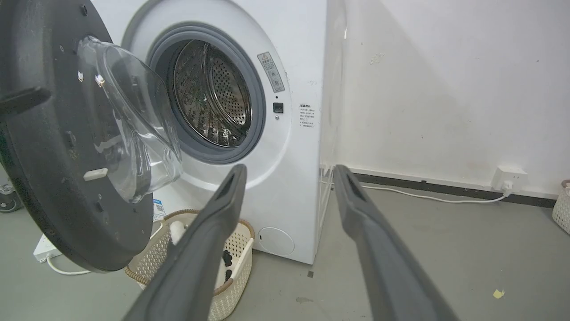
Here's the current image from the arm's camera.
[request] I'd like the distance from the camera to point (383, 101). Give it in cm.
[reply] Approx. 87.8 cm
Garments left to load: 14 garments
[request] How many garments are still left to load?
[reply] 14 garments
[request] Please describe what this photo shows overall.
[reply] A white front-loading appliance with a metal drum stands against a white wall with its round door wide open. A woven-look basket with a few things in it sits on the grey floor below. Two dark gripper fingers reach in from the bottom of the view, and a white cable runs along the wall.
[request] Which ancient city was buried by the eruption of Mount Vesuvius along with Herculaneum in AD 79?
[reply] Pompeii
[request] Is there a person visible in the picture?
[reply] No, nobody is visible.
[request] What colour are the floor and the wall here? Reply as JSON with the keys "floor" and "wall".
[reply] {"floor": "grey", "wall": "white"}
